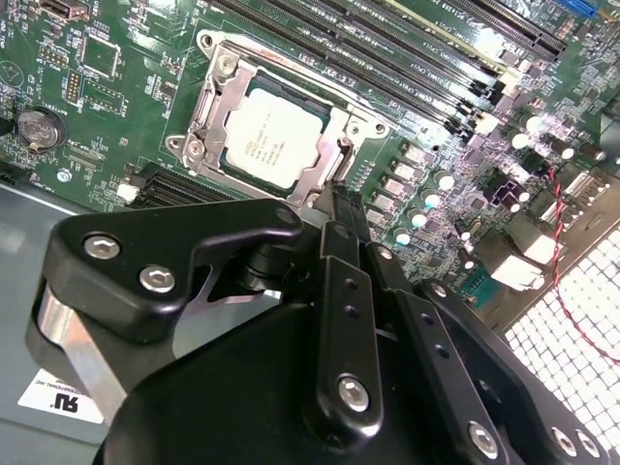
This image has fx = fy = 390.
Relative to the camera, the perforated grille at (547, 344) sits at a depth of 19cm.
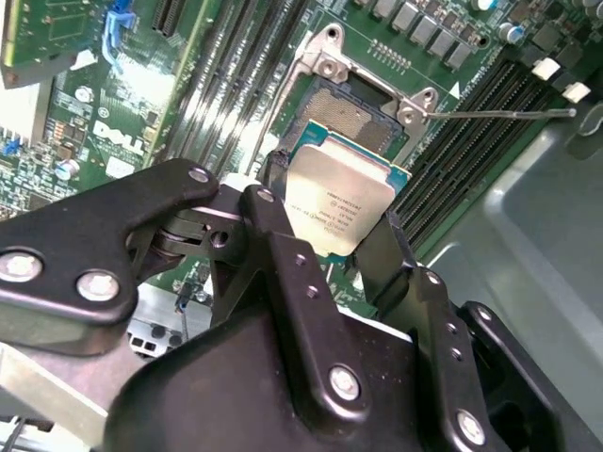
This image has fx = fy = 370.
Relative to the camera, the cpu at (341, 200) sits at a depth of 15cm.
